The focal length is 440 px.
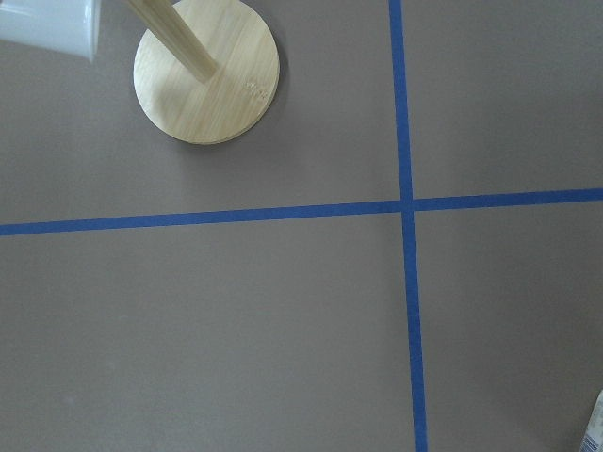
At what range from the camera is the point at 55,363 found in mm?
394

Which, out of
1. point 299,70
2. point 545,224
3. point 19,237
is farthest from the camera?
point 19,237

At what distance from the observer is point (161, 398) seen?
381 millimetres

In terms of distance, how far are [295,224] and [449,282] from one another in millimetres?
135

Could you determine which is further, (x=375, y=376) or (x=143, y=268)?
(x=143, y=268)

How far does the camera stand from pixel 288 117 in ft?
1.226

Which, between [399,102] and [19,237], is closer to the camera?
[399,102]

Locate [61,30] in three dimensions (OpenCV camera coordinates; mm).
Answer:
(-141, -117, 257)

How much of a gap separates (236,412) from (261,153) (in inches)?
8.76

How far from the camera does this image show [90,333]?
390 millimetres

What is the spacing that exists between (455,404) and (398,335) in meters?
0.070

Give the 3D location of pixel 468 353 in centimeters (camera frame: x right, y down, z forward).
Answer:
(13.3, 10.0, 35.1)

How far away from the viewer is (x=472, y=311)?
35.1 centimetres

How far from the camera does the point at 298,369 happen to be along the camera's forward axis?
0.367m

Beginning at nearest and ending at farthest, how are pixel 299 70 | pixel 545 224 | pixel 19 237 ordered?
pixel 545 224, pixel 299 70, pixel 19 237

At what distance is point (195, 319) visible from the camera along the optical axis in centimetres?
37.9

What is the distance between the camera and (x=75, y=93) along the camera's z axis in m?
0.399

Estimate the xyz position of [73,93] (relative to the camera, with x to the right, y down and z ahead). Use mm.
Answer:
(-209, -123, 399)

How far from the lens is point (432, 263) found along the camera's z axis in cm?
35.6

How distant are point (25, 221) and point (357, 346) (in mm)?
319

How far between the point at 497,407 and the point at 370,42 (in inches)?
12.35

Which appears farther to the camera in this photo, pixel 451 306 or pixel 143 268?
pixel 143 268

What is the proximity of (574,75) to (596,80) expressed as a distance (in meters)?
0.018
